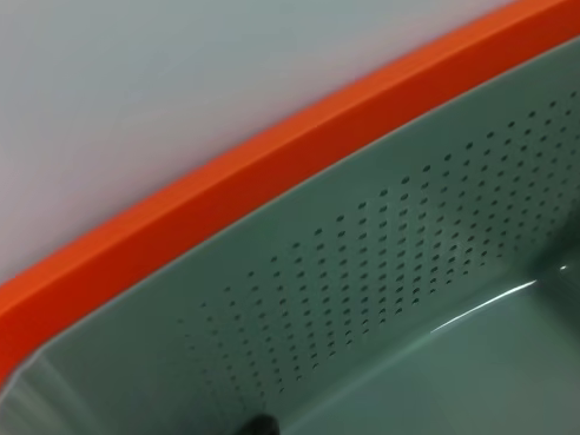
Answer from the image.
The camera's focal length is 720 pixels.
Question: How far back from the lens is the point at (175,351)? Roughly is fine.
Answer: Around 26 centimetres.

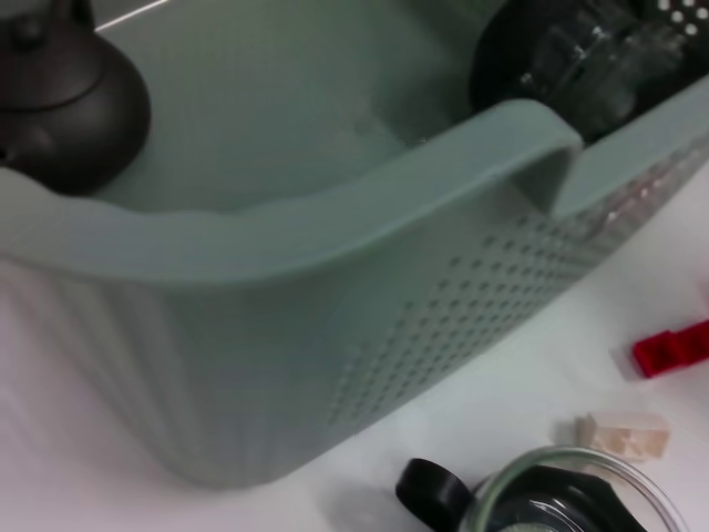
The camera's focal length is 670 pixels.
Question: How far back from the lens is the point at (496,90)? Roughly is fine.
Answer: Around 32 centimetres.

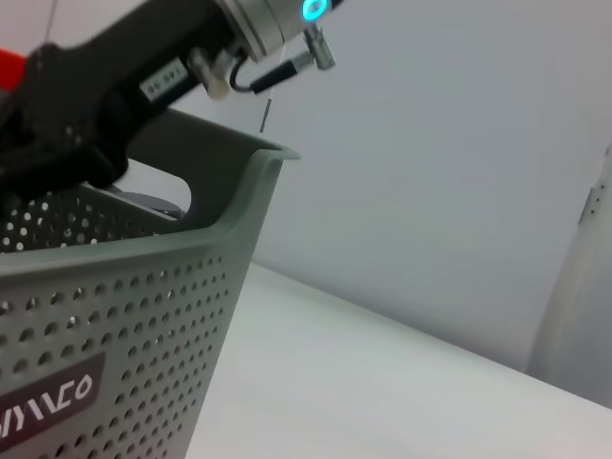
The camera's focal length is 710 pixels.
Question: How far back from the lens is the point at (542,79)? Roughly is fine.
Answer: Around 78 centimetres.

